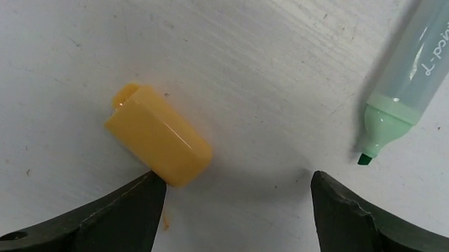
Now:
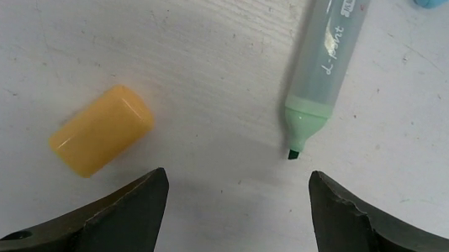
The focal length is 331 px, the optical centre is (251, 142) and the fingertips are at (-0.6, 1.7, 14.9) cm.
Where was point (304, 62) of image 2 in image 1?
[398, 58]
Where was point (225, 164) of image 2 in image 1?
[287, 158]
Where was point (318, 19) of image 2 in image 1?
[425, 11]
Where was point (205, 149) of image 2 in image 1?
[268, 138]
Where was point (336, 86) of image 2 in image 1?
[431, 91]
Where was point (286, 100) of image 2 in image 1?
[369, 97]
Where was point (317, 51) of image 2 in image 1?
[417, 48]
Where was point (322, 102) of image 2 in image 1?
[410, 106]
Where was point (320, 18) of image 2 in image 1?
[428, 11]
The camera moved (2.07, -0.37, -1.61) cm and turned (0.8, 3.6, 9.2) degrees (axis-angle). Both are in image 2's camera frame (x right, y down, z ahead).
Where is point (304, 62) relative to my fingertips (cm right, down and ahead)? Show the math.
In image 1: (398, 58)
Lens distortion: small
Without the rotation = (398, 58) rotated by (-0.8, -3.6, -9.2) degrees = (359, 45)
Shift in x = 359 - 304 = 55 px
Pixels from centre = 359 - 251 = 108 px
Depth = (focal length * move right - pixels from centre * move ahead) / shift = (331 * 2.07 - 108 * (-1.61)) / 55 = (685.17 - (-173.88)) / 55 = 859.05 / 55 = 15.6 cm
Right of the camera = (x - centre x) * depth / focal length = (304 - 251) * 15.6 / 331 = 2.5 cm
Down from the camera = (y - centre y) * depth / focal length = (62 - 142) * 15.6 / 331 = -3.8 cm
Offset = (right, down, depth) - fingertips = (2.5, -3.8, 15.6) - (-0.6, 1.7, 14.9) = (3.1, -5.5, 0.7) cm
Between the fingers? no
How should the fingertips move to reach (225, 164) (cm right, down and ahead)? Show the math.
In image 1: (287, 158)
Lens distortion: small
Without the rotation = (287, 158) rotated by (-0.8, -3.6, -9.2) degrees = (269, 158)
Shift in x = 269 - 225 = 44 px
Pixels from centre = 269 - 251 = 18 px
Depth = (focal length * move right - pixels from centre * move ahead) / shift = (331 * 2.07 - 18 * (-1.61)) / 44 = (685.17 - (-28.98)) / 44 = 714.15 / 44 = 16.2 cm
Right of the camera = (x - centre x) * depth / focal length = (225 - 251) * 16.2 / 331 = -1.3 cm
Down from the camera = (y - centre y) * depth / focal length = (164 - 142) * 16.2 / 331 = 1.1 cm
Offset = (right, down, depth) - fingertips = (-1.3, 1.1, 16.2) - (-0.6, 1.7, 14.9) = (-0.7, -0.6, 1.3) cm
Between the fingers? maybe
